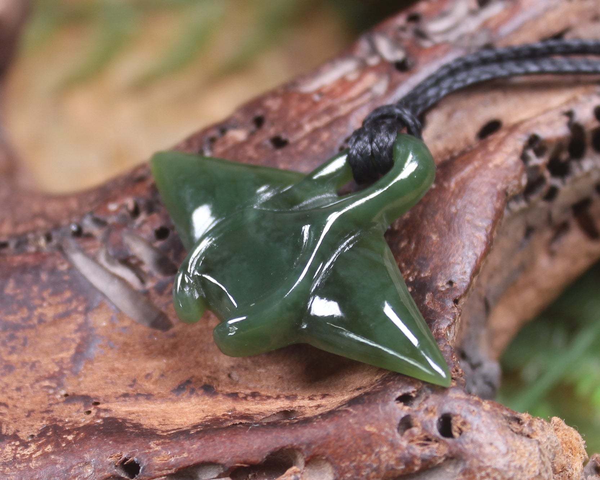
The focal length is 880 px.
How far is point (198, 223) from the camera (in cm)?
9.4
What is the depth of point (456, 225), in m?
0.10
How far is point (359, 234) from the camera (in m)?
0.09
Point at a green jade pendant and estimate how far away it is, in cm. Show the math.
Location: (300, 258)
Edge pixels: (158, 189), (446, 364)
Size in pixels = √((446 - 158)² + (364 - 189)²) = 337 px
Physical size ≈ 3.4 cm
Distance = focal length · physical size / size in pixels = 880 · 3.4 / 337 = 8.9 cm
